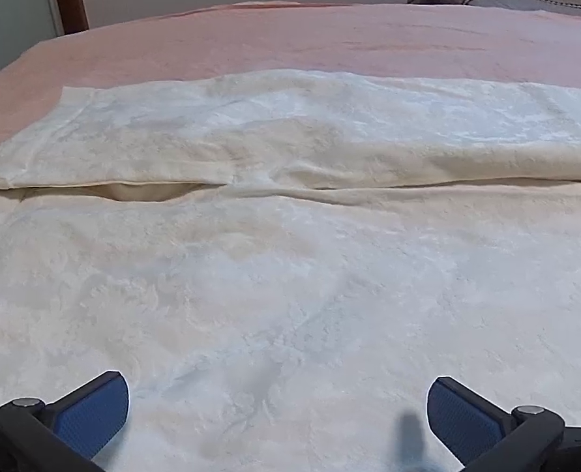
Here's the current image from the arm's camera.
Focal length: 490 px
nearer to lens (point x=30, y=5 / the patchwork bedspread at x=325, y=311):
Patchwork bedspread not found.
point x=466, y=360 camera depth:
0.18 m.
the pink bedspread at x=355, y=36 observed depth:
0.55 m.
